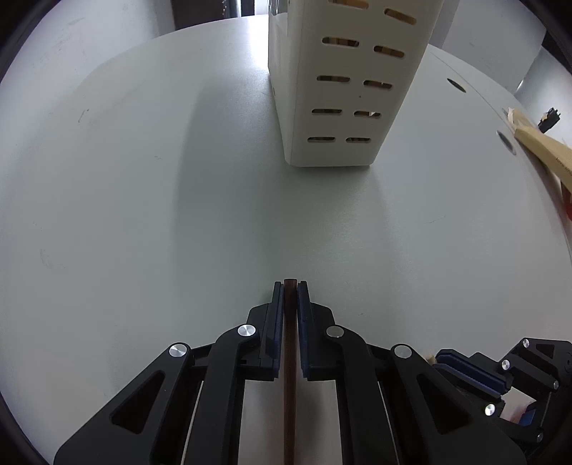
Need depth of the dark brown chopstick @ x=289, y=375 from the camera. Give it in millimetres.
About 112 mm from the camera.
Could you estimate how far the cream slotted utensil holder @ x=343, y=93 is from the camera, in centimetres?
Looks like 9.9 cm.
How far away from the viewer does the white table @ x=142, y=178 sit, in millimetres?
I'd say 164 mm.
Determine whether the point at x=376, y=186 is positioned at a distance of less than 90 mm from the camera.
No.
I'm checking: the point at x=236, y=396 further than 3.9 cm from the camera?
Yes.
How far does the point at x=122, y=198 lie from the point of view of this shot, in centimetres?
15.6 cm.
